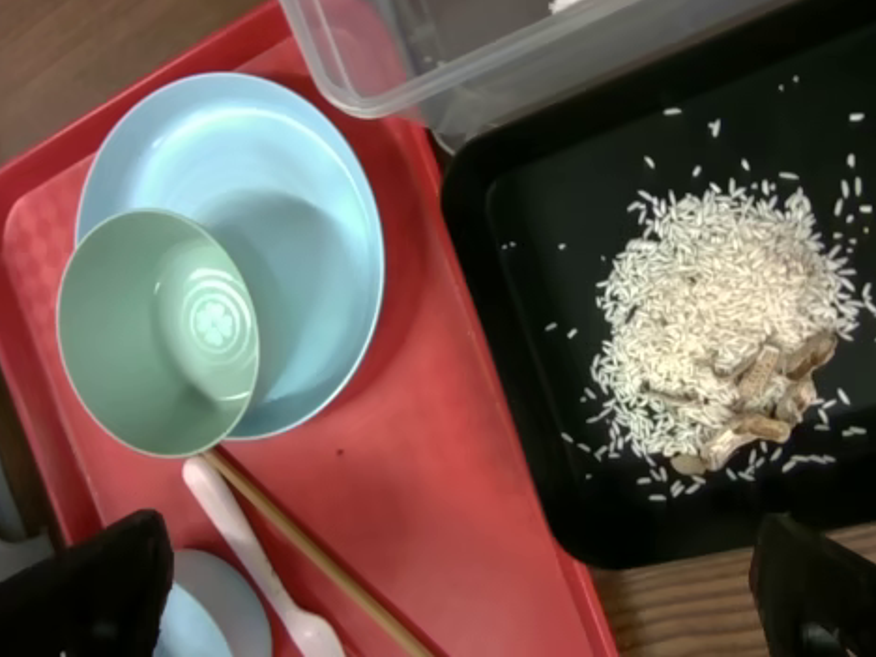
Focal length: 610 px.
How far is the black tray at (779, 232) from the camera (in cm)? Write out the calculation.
Actual size ≈ 18.9 cm
Opposite edges: (740, 28), (836, 526)
Size in pixels = √((836 − 740)² + (526 − 28)²) = 507 px
Distance = focal length × actual size ÷ size in pixels = 610 × 18.9 ÷ 507 = 22.7 cm
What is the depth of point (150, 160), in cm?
32.2
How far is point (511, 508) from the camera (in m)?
0.298
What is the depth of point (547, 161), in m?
0.275
